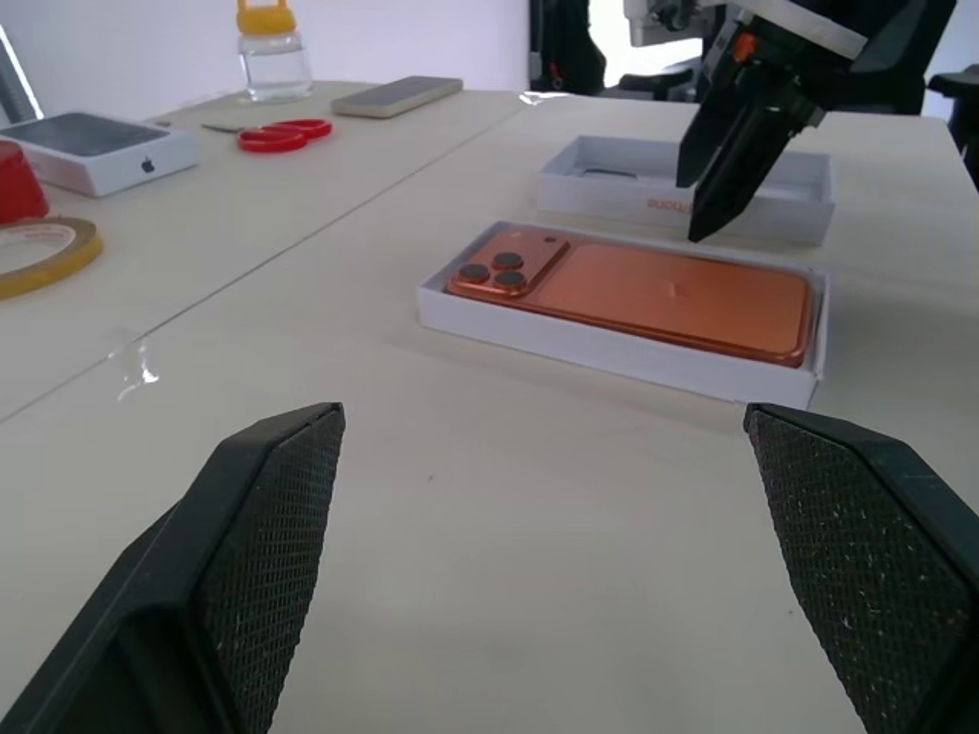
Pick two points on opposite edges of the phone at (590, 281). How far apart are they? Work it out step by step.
True size ≈ 15.4 cm
Endpoints: (469, 259), (812, 323)
Size in pixels = sqrt((812 - 469)^2 + (323 - 259)^2) = 349 px
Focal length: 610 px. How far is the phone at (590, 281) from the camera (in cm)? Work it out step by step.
Depth = focal length * true size / size in pixels = 610 * 15.4 / 349 = 26.9 cm
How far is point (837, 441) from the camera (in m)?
0.079
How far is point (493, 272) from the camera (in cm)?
28.4
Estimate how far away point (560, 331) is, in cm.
25.3
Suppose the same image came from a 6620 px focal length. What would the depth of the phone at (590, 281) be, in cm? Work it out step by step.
Depth = focal length * true size / size in pixels = 6620 * 15.4 / 349 = 292.1 cm
